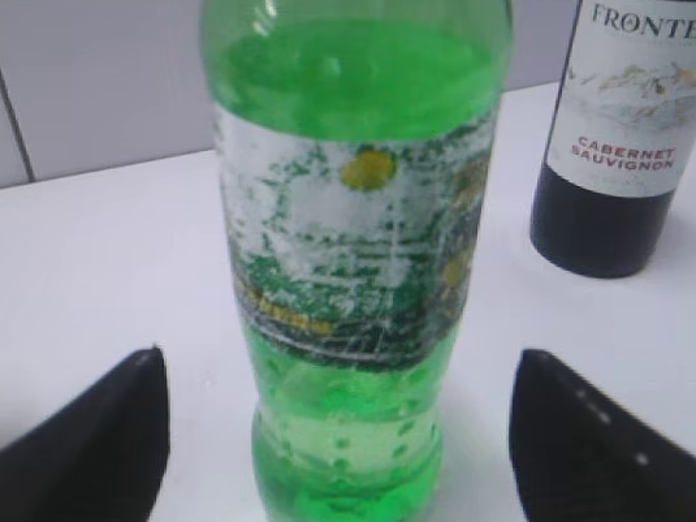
Input: Okay, the spot at pixel (0, 320) versus the spot at pixel (37, 470): which one's closer to the camera? Reply in plain English.
Output: I'd say the spot at pixel (37, 470).
Input: Work out how far the spot at pixel (588, 271) is from the camera's viewpoint. In cm, please. Reply in plain English.
Output: I'd estimate 31.9 centimetres.
Input: Which of these is closer to the viewer: the spot at pixel (194, 374) or the spot at pixel (46, 99)? Reply in plain English.
Output: Pretty sure it's the spot at pixel (194, 374).
Input: Tell me the distance from the camera to the spot at pixel (16, 125). In cm, please. Reply in plain English.
Output: Estimated at 36.6 centimetres.
Input: How much distance separates the camera from the spot at pixel (134, 98) in cm? Reply in plain English.
Output: Roughly 38.4 centimetres.
